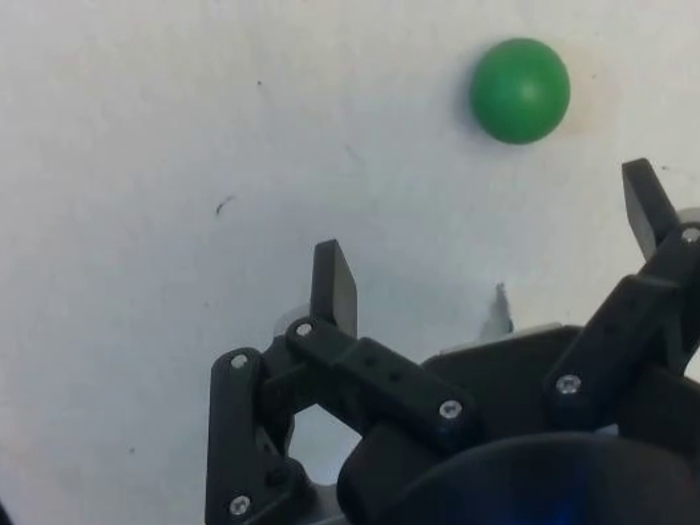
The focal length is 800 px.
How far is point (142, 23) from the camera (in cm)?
37.7
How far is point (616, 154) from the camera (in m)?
0.392
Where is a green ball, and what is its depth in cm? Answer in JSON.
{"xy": [521, 80], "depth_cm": 33.9}
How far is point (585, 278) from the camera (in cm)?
43.6
